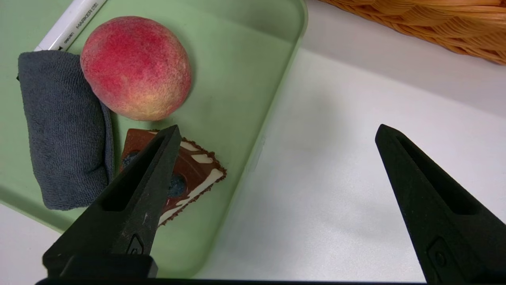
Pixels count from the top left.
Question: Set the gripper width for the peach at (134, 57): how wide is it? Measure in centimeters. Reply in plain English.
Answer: The real-world width of the peach at (134, 57) is close to 6.9 cm.

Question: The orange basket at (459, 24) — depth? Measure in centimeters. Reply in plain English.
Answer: The z-distance from the camera to the orange basket at (459, 24) is 16.3 cm.

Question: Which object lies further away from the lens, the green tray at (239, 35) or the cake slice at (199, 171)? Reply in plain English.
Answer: Of the green tray at (239, 35) and the cake slice at (199, 171), the one with the larger depth is the green tray.

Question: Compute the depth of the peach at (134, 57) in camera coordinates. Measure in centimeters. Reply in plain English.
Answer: Relative to the camera, the peach at (134, 57) sits at a depth of 16.2 cm.

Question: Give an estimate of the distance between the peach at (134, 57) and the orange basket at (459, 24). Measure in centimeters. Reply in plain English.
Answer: The direct distance between the peach at (134, 57) and the orange basket at (459, 24) works out to 20.9 cm.

